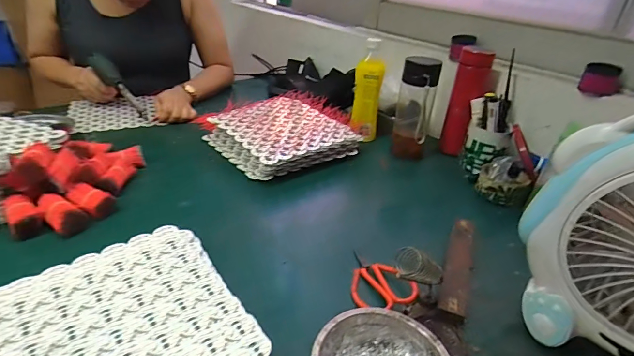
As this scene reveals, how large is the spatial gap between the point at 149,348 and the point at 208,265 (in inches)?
4.51

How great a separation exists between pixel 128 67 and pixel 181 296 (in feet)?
2.447

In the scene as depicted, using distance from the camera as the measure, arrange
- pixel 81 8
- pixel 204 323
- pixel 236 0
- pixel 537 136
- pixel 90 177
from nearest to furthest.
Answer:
pixel 204 323 < pixel 90 177 < pixel 537 136 < pixel 81 8 < pixel 236 0

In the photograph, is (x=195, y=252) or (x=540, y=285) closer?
(x=540, y=285)

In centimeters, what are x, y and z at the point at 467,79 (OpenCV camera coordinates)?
(28.5, -18.6, 69.8)

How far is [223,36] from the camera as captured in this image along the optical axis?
97.8 centimetres

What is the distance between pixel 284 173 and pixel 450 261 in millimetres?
324

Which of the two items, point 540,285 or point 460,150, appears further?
point 460,150

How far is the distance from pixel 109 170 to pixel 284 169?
0.928 feet

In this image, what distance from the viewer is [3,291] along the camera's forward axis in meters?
0.379

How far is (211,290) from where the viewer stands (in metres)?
0.397

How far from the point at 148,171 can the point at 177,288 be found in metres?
0.332

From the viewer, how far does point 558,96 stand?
0.623 metres

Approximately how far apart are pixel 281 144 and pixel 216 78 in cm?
43.8

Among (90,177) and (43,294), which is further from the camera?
(90,177)

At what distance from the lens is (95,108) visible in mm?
866

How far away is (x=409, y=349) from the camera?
374 millimetres

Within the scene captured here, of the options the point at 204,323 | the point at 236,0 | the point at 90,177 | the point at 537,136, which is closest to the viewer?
the point at 204,323

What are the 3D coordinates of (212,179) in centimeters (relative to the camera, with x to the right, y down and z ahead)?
(-18.4, 0.3, 64.9)

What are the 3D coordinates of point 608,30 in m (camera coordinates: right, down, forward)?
(0.488, -0.247, 0.617)

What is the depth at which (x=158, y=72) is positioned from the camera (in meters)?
0.983

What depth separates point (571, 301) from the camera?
381 millimetres

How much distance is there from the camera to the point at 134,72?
938mm
